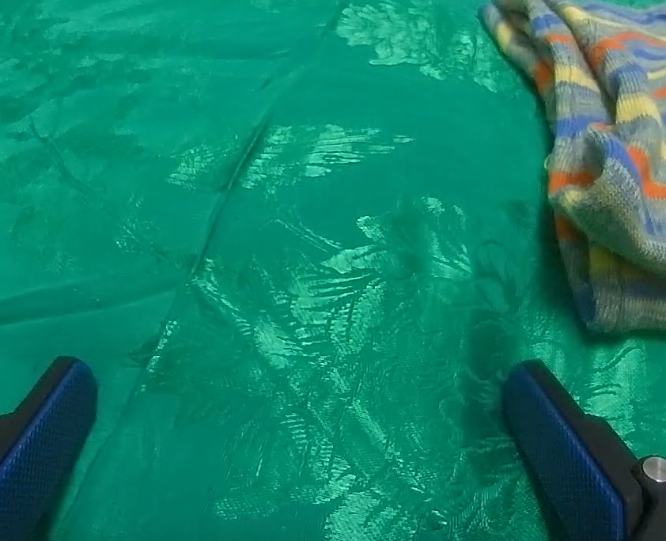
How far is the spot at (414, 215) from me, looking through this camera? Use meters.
0.135 meters

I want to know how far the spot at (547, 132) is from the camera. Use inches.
6.7 inches

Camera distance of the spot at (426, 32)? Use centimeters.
22.6 centimeters

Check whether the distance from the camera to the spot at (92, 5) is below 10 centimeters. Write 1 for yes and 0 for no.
0

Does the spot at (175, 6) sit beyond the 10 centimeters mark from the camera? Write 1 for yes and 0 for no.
1

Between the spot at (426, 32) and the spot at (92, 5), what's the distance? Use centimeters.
20.5 centimeters

